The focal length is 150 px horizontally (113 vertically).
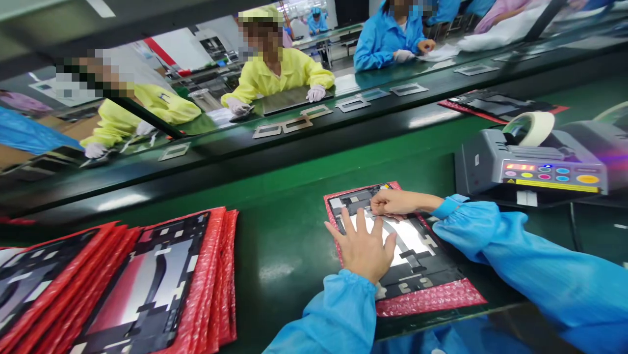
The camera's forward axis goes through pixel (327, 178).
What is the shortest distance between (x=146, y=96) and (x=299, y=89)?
0.898m

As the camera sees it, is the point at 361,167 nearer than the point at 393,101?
Yes

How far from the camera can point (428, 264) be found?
0.260 m

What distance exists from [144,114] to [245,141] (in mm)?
427

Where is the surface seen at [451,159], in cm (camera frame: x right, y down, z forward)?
(32.0, -6.5, 39.7)

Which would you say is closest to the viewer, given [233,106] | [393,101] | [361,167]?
[361,167]

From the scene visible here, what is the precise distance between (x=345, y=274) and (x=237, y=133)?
3.156ft

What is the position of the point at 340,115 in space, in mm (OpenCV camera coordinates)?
(54, -371, 683)

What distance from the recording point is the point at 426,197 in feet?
0.844

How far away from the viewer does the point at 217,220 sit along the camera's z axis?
33.5cm

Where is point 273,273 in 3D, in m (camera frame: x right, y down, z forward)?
(-0.109, 0.249, 0.306)

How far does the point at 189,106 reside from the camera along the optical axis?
95.9 cm

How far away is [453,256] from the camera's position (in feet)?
0.862

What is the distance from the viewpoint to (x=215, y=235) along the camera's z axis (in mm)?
312

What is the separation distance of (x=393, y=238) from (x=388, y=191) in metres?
0.116

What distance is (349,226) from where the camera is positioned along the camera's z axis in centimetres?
29.8

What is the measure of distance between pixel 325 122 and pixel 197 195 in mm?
610

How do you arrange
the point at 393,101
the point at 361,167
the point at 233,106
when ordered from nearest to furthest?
the point at 361,167 < the point at 393,101 < the point at 233,106

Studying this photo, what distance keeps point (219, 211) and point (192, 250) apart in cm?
10.4

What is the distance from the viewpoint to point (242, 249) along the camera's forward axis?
0.354 m

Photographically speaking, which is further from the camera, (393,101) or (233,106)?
(233,106)

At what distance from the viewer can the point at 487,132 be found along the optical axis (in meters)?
0.295

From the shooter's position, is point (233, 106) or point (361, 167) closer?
point (361, 167)
